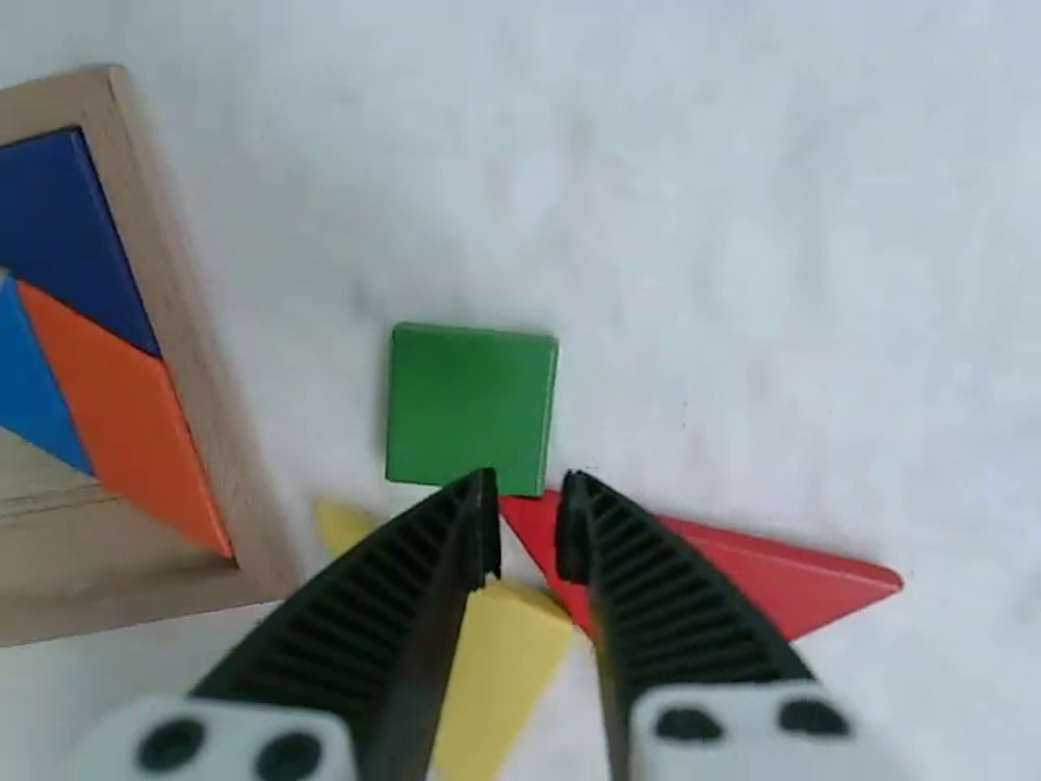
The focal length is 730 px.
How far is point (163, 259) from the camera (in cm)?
15.3
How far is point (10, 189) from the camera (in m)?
0.150
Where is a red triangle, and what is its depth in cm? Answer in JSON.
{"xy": [804, 586], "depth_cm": 16.6}
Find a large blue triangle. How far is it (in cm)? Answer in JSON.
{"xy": [34, 410], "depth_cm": 16.3}
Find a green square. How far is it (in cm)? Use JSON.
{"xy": [472, 391], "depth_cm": 15.6}
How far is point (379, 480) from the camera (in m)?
0.174
